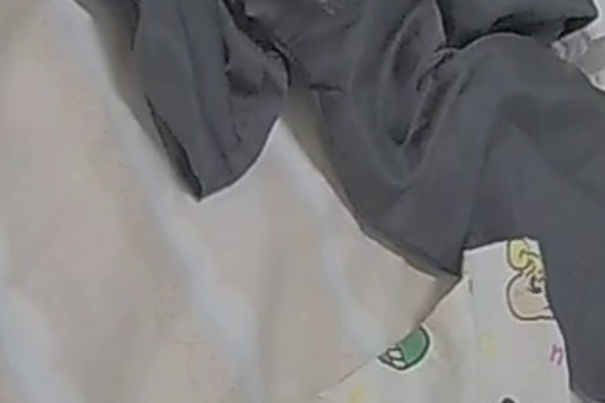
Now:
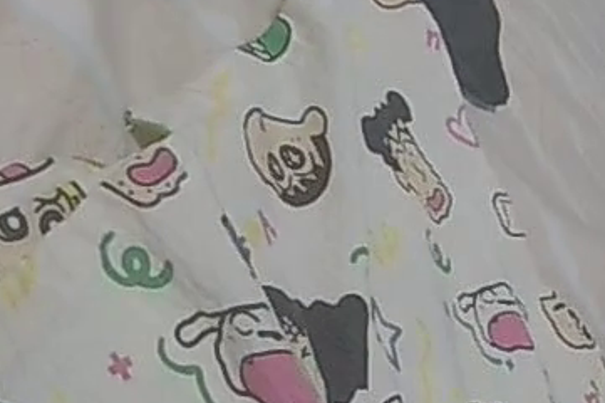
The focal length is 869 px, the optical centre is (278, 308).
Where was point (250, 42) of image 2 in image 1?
[390, 350]
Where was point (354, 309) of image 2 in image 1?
out of view
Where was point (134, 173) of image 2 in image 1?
out of view
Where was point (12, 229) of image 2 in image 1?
out of view
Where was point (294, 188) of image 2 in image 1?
out of view
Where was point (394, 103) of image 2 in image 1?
out of view
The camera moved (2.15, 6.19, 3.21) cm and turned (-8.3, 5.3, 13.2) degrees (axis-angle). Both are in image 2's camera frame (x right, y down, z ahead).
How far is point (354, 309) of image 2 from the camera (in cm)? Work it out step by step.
Same point in image 1: out of view, so can't triangulate
Estimated depth: about 30.0 cm
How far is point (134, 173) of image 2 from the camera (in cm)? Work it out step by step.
Same point in image 1: out of view, so can't triangulate
Estimated depth: about 23.8 cm
